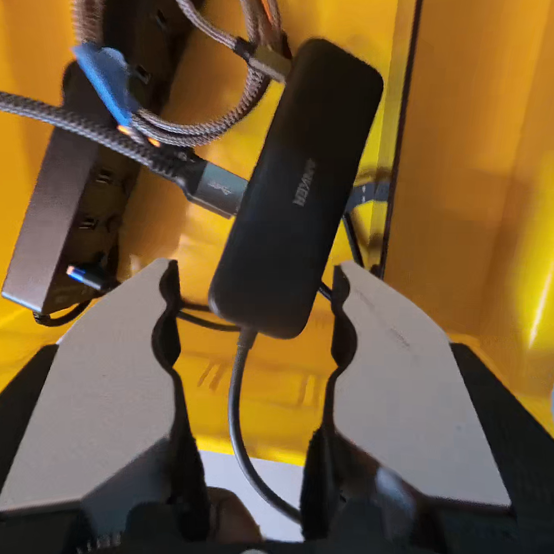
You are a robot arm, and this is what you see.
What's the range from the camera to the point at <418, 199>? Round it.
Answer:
roughly 20 centimetres
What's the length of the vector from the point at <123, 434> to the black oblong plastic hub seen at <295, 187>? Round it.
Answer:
roughly 9 centimetres
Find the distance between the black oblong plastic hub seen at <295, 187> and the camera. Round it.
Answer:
roughly 13 centimetres
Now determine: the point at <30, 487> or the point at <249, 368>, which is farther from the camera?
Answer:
the point at <249, 368>
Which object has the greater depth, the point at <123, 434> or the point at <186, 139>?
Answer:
the point at <186, 139>
